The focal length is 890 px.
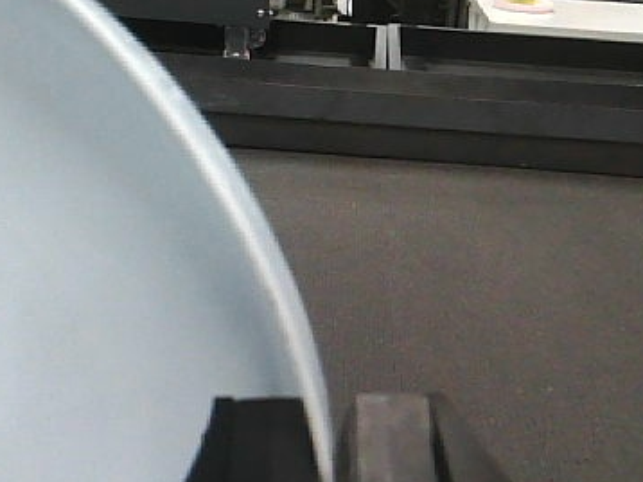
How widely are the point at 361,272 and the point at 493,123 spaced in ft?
1.112

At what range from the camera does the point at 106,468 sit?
0.493 ft

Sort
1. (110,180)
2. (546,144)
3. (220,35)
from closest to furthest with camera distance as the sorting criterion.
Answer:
(110,180) < (546,144) < (220,35)

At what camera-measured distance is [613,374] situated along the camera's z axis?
63.1 centimetres

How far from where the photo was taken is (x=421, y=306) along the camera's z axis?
2.325 ft

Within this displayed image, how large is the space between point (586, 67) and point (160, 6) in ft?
2.931

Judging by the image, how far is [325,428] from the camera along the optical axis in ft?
0.337

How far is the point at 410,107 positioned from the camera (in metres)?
1.014

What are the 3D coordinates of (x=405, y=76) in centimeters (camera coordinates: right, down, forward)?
(12.2, -24.0, 128.9)

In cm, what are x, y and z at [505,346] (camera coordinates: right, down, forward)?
(13.6, 7.8, 66.0)

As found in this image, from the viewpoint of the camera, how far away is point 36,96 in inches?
5.45

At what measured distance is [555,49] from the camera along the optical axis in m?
1.886

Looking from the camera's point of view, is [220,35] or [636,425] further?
[220,35]

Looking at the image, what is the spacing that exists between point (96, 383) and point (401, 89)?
114.7 cm

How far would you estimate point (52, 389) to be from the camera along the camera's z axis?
15.2 cm

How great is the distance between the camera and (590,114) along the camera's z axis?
101.0cm

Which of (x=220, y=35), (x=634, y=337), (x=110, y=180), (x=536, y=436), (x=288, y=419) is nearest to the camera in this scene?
(x=288, y=419)

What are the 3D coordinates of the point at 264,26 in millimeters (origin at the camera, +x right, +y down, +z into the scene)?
(-109, -414, 1698)

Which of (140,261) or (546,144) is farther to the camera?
(546,144)

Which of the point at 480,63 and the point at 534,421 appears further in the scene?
the point at 480,63

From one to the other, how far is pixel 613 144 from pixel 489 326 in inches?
16.68

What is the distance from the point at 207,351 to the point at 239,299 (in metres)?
0.013

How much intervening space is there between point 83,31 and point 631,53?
6.381 ft
